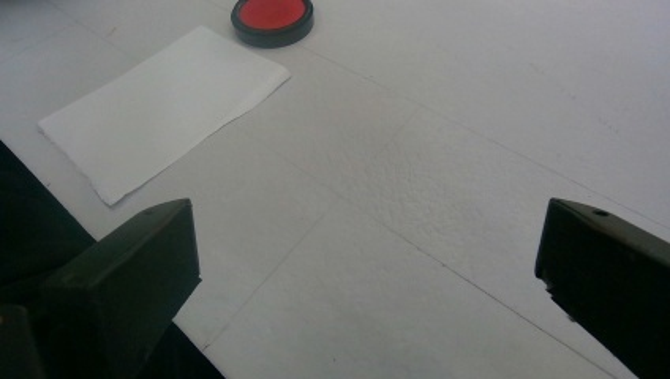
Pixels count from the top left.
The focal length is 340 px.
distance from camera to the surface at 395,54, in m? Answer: approx. 0.269m
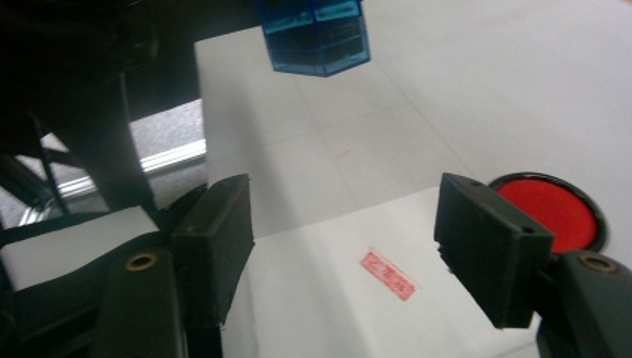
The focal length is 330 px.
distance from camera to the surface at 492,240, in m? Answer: approx. 0.075m
